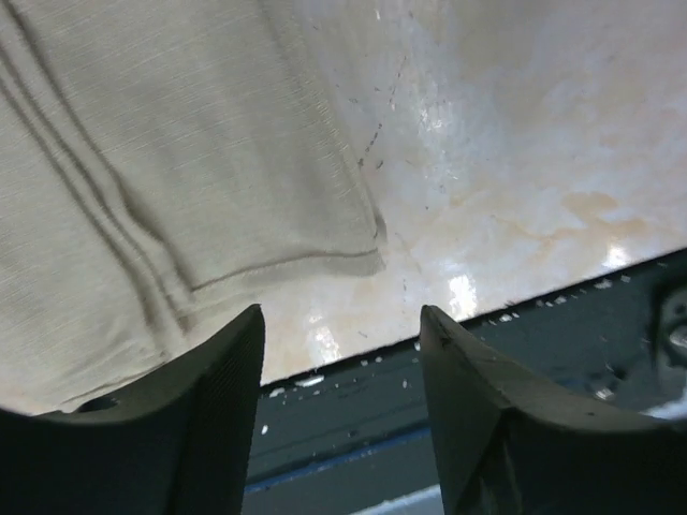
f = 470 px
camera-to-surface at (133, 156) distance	164mm
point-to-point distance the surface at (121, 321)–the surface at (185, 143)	85mm
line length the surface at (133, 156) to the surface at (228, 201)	37mm
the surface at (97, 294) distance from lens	190mm
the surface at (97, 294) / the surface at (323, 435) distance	137mm
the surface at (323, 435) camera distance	252mm
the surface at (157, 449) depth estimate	63mm
